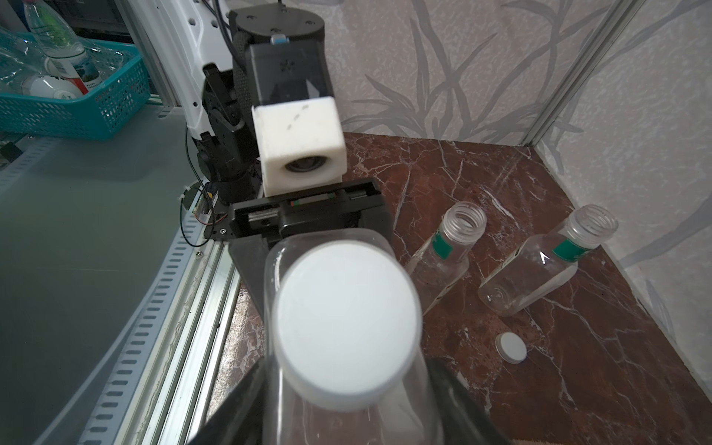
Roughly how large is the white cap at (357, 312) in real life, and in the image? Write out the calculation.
True span ≈ 3.9 cm
Edge pixels: (284, 377), (404, 271)
Span in pixels = √((404 - 284)² + (377 - 271)²) = 160 px
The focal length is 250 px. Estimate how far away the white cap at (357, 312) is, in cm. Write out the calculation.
Depth = focal length · true span / span in pixels = 250 · 3.9 / 160 = 6.1 cm
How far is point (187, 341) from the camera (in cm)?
35.0
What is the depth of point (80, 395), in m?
0.306
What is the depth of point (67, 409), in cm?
29.7
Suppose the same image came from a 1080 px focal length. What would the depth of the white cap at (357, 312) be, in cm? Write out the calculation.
Depth = focal length · true span / span in pixels = 1080 · 3.9 / 160 = 26.3 cm
